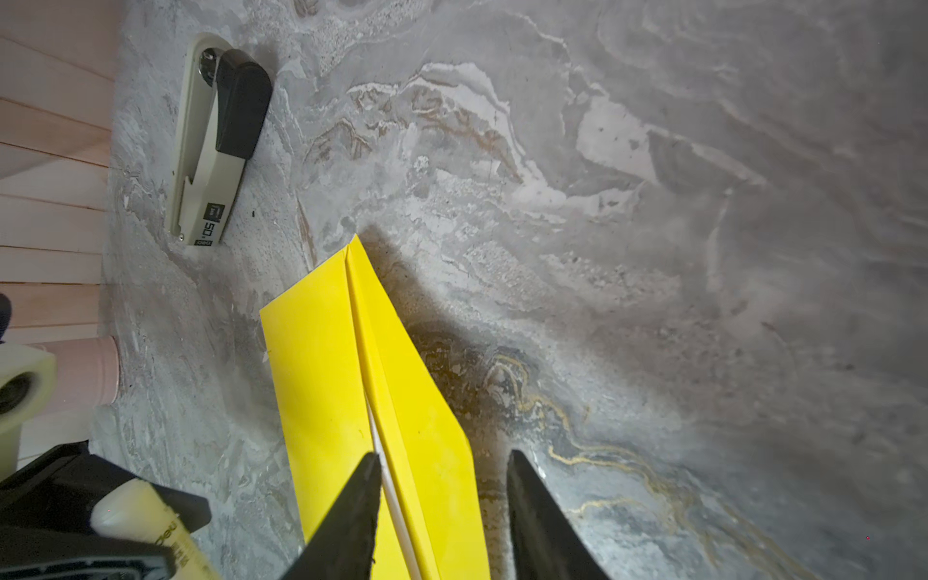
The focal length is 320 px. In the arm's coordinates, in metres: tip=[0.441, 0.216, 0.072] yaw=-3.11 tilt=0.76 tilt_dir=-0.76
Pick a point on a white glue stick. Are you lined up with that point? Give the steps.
White glue stick: at (130, 514)
Where the gripper would land if lowered straight down: (509, 412)
Gap right in the image ≈ -0.163 m
Gap up in the image ≈ -0.052 m
Image right, in the arm's axes = (cos(yaw), sin(yaw)) = (cos(-3.11), sin(-3.11)) = (-1.000, -0.032)
Image up, in the arm's axes = (-sin(yaw), cos(yaw)) = (0.032, -1.000)
Move = gap right × image right + gap up × image up = -0.163 × (-1.000, -0.032) + (-0.052) × (0.032, -1.000) = (0.161, 0.057) m
Target = tip + move = (0.441, 0.216) + (0.161, 0.057) = (0.602, 0.273) m
Length of the move = √(0.161² + 0.057²) = 0.171 m
Lined up (within 0.02 m)? 0.171 ≥ 0.02, so no
